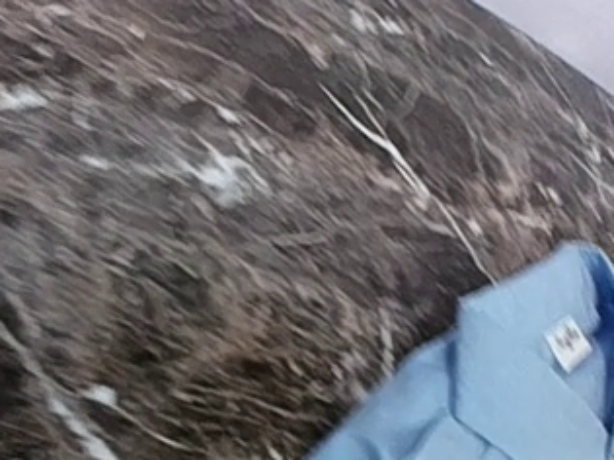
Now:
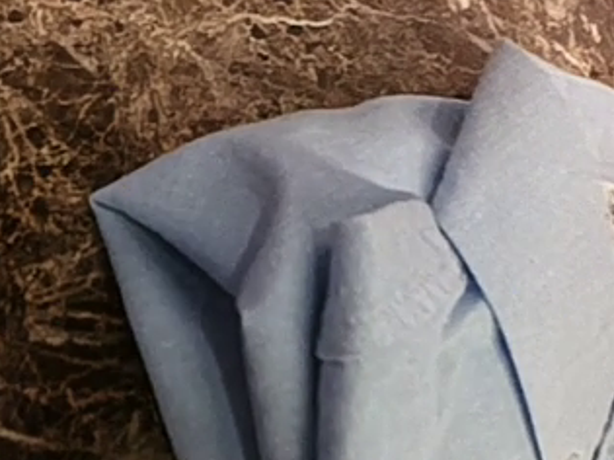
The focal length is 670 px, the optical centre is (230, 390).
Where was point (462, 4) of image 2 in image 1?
[419, 205]
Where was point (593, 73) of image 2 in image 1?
[555, 228]
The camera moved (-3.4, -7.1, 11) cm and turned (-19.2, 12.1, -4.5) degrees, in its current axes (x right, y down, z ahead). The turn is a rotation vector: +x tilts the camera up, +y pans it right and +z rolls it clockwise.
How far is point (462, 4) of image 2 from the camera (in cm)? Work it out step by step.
Same point in image 1: (419, 205)
Lens distortion: too large to triangulate
Depth by eye: about 18.7 cm
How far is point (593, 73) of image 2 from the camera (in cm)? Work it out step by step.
Same point in image 1: (555, 228)
Lens distortion: too large to triangulate
Depth by eye: about 26.8 cm
